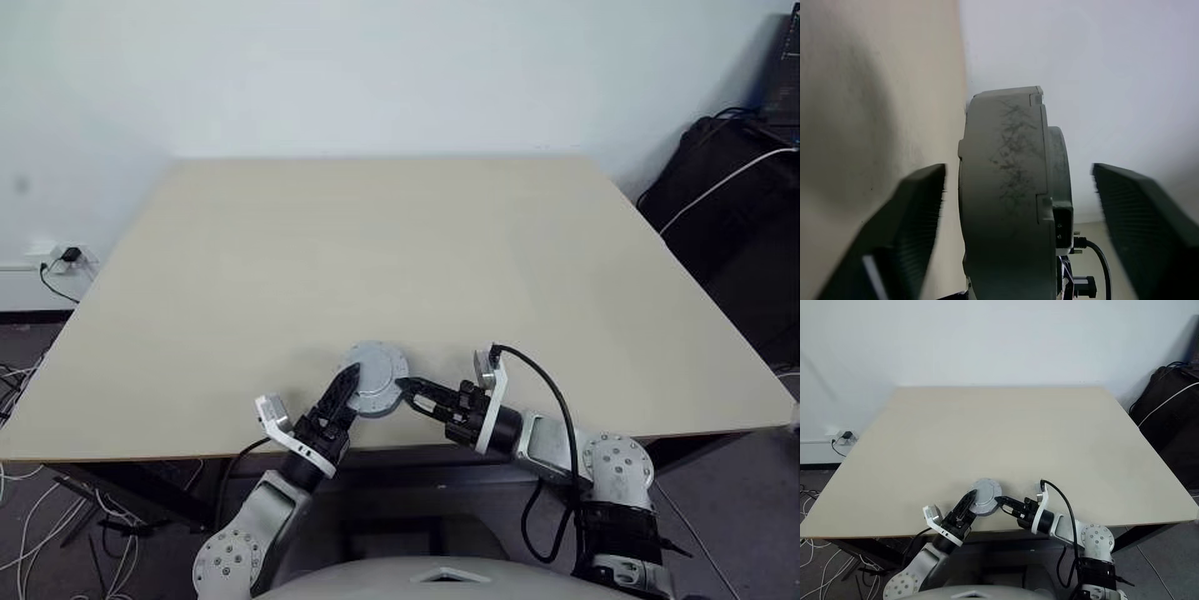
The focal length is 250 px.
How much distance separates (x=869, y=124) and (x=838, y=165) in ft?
0.140

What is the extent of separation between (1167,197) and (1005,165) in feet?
0.159

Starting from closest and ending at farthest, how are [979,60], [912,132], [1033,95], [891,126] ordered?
[1033,95]
[891,126]
[912,132]
[979,60]

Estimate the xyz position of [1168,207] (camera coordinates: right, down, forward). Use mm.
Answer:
(47, 15, 66)

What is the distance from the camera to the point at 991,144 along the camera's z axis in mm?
88

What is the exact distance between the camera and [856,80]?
150 millimetres

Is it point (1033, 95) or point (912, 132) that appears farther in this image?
point (912, 132)

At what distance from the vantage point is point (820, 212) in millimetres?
114

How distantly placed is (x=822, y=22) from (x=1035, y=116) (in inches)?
4.69

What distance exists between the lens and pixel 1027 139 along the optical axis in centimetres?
8.5

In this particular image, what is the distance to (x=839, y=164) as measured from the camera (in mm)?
130

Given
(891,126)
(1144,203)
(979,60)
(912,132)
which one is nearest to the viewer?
(1144,203)

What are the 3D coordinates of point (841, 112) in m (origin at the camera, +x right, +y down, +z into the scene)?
(-0.087, -0.023, 0.134)

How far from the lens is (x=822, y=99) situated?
119 mm

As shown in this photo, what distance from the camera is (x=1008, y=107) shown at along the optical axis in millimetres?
96

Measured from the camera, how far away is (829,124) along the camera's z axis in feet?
0.405

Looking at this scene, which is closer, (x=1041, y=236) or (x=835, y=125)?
(x=1041, y=236)

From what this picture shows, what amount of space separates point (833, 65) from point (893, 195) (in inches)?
3.86

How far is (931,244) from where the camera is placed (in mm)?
90

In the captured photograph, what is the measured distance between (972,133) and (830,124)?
0.083 metres

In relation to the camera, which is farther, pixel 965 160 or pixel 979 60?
pixel 979 60

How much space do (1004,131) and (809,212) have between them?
0.307ft

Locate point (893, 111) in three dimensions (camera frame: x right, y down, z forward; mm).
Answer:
(-88, -34, 202)
